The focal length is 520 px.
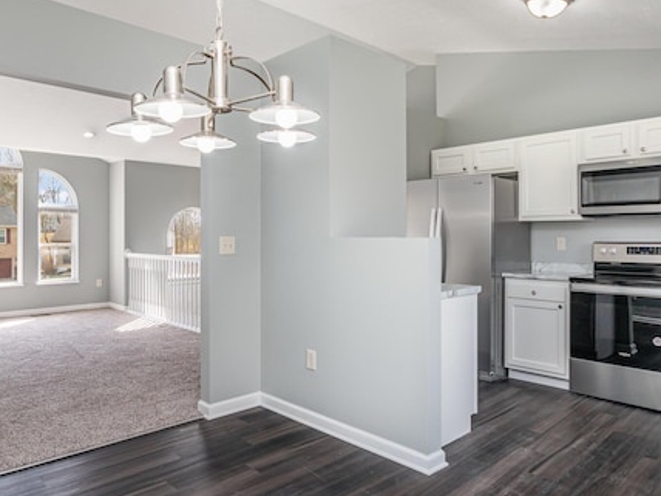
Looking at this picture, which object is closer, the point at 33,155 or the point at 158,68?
the point at 158,68

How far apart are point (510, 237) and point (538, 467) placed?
2.17m

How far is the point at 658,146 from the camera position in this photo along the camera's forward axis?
12.5 feet

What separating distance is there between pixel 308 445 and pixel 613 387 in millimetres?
2285

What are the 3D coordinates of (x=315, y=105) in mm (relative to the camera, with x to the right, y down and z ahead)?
(-92, -896, 3199)

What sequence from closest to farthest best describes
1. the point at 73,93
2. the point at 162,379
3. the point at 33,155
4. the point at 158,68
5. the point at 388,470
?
the point at 388,470 → the point at 158,68 → the point at 162,379 → the point at 73,93 → the point at 33,155

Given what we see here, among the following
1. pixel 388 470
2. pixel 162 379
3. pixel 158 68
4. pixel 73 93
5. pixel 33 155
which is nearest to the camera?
pixel 388 470

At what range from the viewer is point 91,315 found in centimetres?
764

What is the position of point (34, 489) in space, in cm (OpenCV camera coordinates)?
(-143, 116, 249)

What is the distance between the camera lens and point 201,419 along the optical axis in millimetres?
3428

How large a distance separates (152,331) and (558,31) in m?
5.47

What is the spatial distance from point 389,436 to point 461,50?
11.6 ft

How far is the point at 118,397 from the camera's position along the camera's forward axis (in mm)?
3844

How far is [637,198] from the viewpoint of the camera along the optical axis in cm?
384

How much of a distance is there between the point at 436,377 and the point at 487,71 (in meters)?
3.51

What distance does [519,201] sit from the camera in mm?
4545

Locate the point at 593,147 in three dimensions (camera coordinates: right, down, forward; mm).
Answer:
(2088, -802, 4113)

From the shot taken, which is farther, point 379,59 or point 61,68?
point 379,59

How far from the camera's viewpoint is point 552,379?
4148 mm

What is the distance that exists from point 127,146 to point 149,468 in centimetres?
576

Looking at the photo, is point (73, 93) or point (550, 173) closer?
point (550, 173)

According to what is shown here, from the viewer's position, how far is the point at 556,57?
4.62m

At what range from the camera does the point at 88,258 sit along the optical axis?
325 inches
